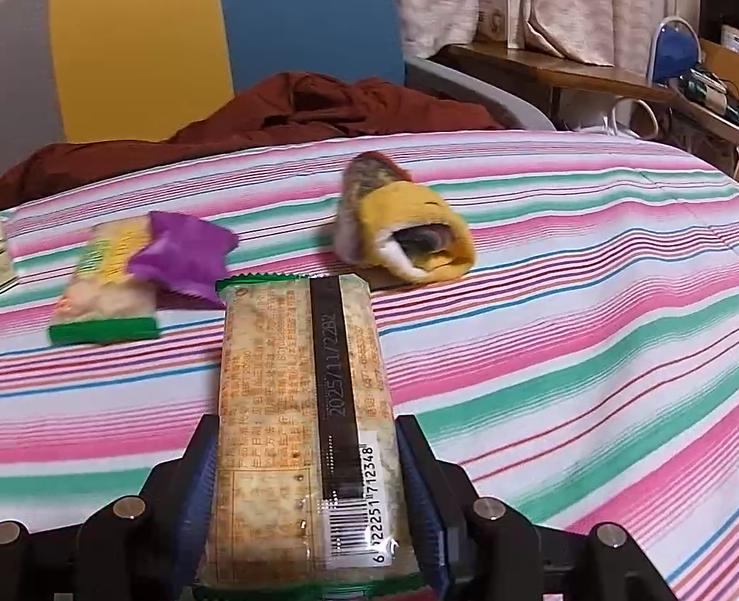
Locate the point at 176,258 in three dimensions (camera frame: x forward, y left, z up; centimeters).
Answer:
(19.1, 9.2, 2.1)

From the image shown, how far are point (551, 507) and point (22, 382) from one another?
0.228 metres

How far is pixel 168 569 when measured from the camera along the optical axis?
0.060 meters

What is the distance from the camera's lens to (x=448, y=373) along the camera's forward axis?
6.82 inches

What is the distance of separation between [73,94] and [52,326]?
798 mm

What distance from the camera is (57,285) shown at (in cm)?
21.2

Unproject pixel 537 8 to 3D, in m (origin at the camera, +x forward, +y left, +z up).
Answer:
(0.879, -0.471, 0.753)

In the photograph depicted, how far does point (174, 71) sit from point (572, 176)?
75.6 cm

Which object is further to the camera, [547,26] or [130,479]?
[547,26]

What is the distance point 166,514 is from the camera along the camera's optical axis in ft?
0.230

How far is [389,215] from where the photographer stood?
7.75 inches

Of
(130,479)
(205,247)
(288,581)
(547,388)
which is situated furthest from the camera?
(205,247)

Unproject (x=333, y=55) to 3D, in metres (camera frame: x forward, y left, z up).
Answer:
(0.798, 0.059, 0.511)

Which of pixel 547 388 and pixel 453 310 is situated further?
pixel 453 310

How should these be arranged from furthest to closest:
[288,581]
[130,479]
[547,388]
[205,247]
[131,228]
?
[131,228] → [205,247] → [547,388] → [130,479] → [288,581]

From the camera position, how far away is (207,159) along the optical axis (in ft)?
1.194

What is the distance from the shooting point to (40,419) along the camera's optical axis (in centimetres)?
13.8

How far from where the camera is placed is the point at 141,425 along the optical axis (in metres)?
0.143

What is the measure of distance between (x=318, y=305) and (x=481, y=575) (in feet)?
0.309

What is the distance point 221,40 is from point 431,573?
2.984 feet

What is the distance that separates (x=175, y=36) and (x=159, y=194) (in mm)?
619

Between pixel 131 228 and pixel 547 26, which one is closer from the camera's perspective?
pixel 131 228

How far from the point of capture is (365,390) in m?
0.118
